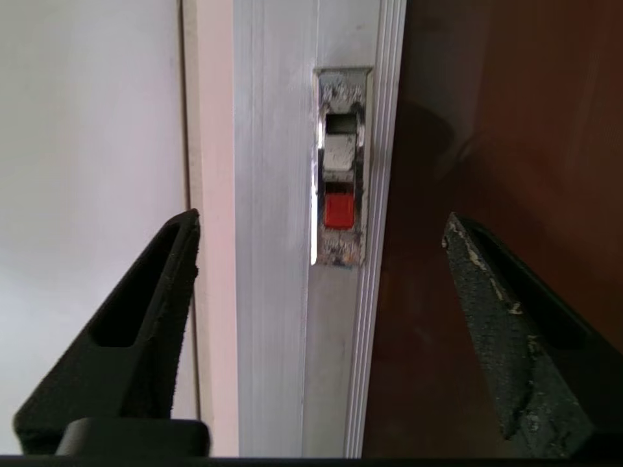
> Tell me the distance between the camera and pixel <75, 214>. Answer in centimetres. Number only.
45.8
> So how much further back is pixel <215, 139> than pixel <351, 412>, then, in centimetres? Number only.
19.7
> How far is pixel <215, 139> away from pixel <197, 336>, in centimetres? Number only.
22.8
> Please tell me the depth of pixel <197, 336> as seen from the camera. Answer in centimetres. Number only.
47.6
